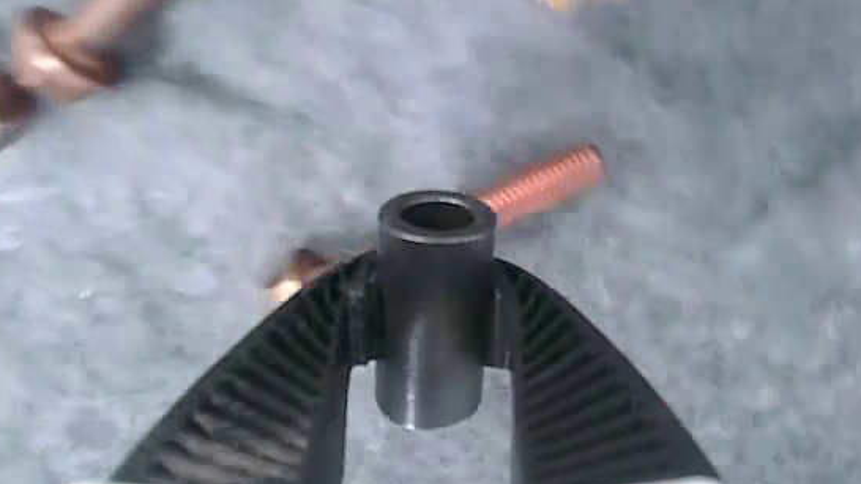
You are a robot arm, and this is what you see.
Give me the longest visible dimension of the smooth black tube-shaped sleeve at pixel (436,234). (in cm)

3.9 cm

Which is the closer of the two, the copper bolt at pixel (63,59) or the smooth black tube-shaped sleeve at pixel (436,234)?

The smooth black tube-shaped sleeve

Can you estimate how wide the smooth black tube-shaped sleeve at pixel (436,234) actually is in cm?

1.7 cm

